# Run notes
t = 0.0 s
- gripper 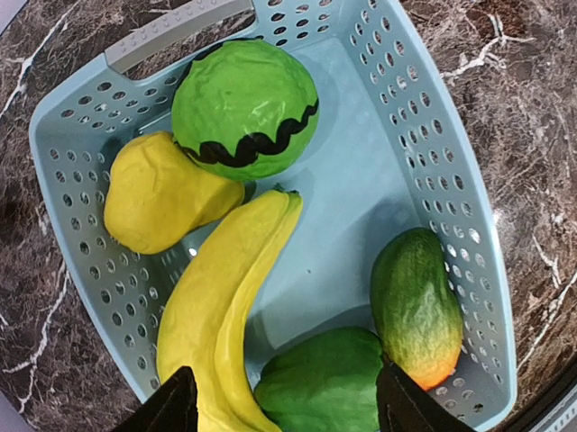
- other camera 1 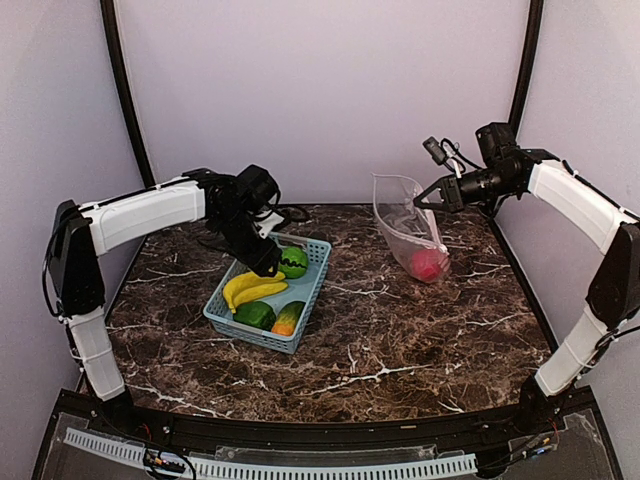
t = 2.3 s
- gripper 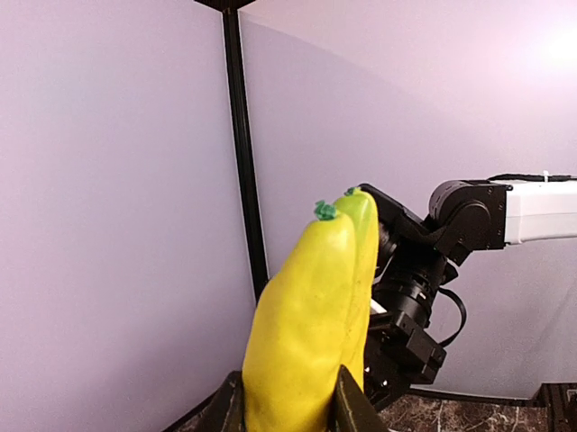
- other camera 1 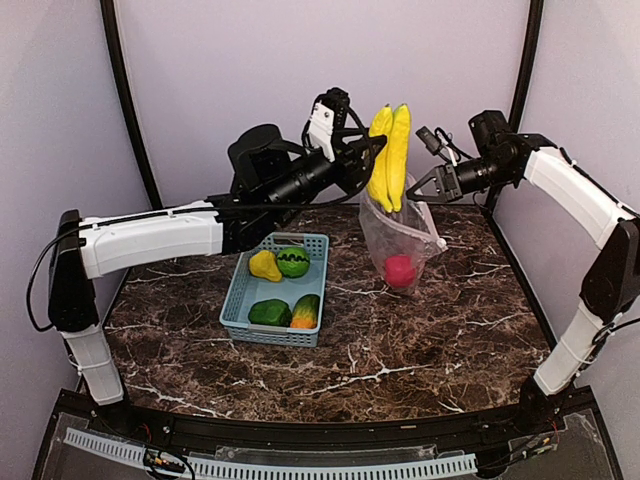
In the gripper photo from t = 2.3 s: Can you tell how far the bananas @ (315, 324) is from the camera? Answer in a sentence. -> From the look of it, the bananas @ (315, 324) is 0.074 m from the camera.
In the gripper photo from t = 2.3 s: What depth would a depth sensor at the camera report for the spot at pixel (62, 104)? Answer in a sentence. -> The spot at pixel (62, 104) has a depth from the camera of 0.396 m.
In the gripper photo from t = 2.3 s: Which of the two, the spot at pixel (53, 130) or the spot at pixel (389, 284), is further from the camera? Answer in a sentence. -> Comparing how far the spot at pixel (53, 130) and the spot at pixel (389, 284) are from the camera, the farther is the spot at pixel (53, 130).
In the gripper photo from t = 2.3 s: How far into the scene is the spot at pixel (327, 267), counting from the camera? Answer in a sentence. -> The spot at pixel (327, 267) lies at roughly 0.076 m from the camera.
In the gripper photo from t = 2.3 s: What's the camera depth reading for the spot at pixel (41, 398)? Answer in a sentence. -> The spot at pixel (41, 398) sits 0.337 m from the camera.
